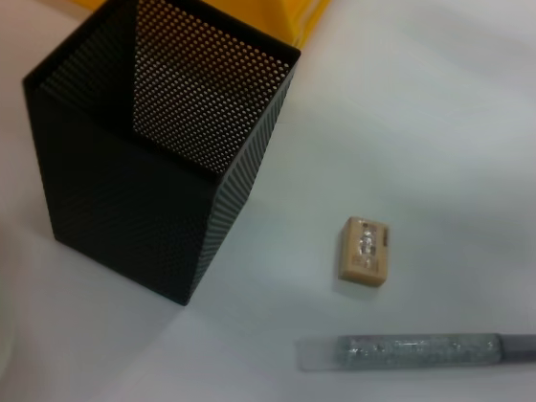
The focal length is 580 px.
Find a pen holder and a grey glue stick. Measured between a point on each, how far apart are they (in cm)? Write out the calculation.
Pen holder: at (153, 161), depth: about 19.4 cm
Grey glue stick: at (425, 351), depth: about 28.0 cm
Offset across the image: about 14.1 cm
Depth offset = 28.0 - 19.4 = 8.6 cm
Total distance = sqrt(offset across the image^2 + depth offset^2) = sqrt(14.1^2 + 8.6^2) = 16.5 cm
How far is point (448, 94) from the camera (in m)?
0.39
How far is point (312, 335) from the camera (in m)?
0.28
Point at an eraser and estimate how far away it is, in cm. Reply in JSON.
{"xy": [365, 251], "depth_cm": 29.6}
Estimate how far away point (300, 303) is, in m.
0.29
